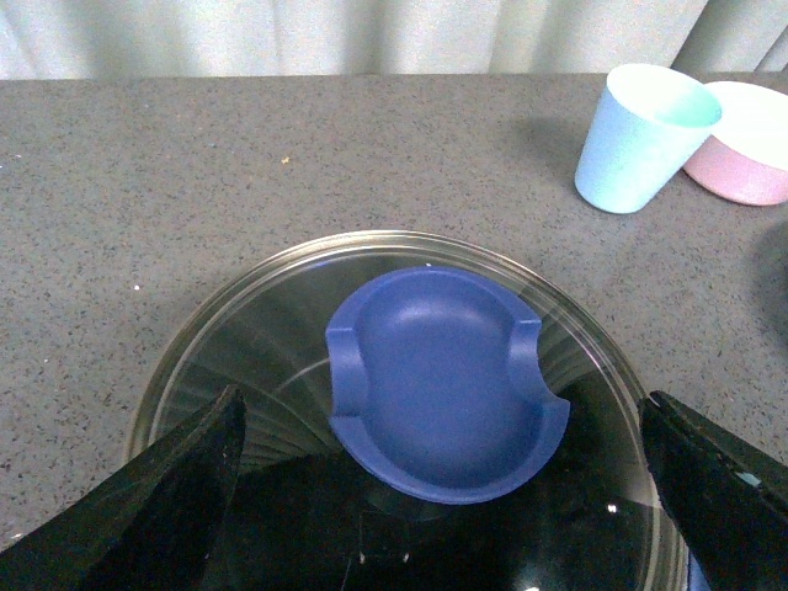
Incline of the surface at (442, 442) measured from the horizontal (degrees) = 6
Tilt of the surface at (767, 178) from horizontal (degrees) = 77
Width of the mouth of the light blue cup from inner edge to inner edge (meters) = 0.069
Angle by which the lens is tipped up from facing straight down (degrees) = 39
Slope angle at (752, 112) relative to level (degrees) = 59
